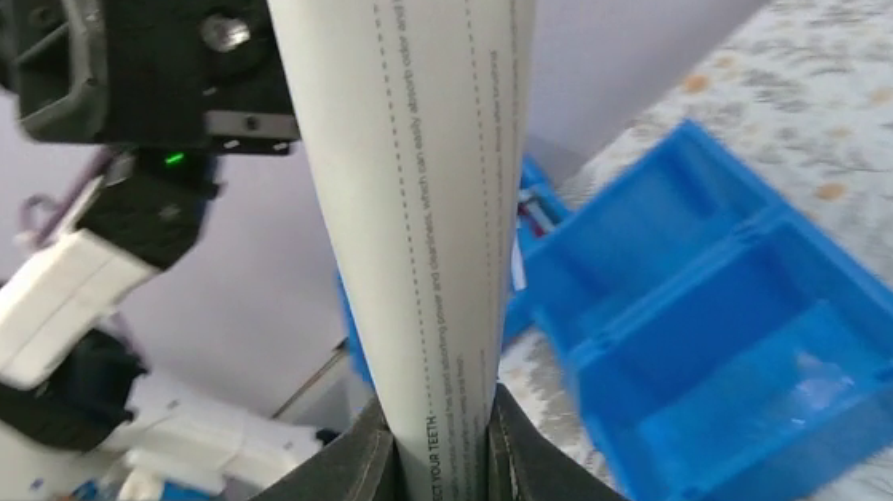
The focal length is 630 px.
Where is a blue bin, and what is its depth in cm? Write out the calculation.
Pixel: (742, 364)
Edge pixels: (562, 226), (847, 468)
Apparent size = sqrt((847 - 562)**2 + (468 - 226)**2) = 374 px
Real size ~ 31.2 cm
Depth = focal length * real size / apparent size = 630 * 31.2 / 374 = 52.6 cm
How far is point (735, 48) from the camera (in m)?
0.732
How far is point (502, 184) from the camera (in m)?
0.094
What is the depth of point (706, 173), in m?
0.589
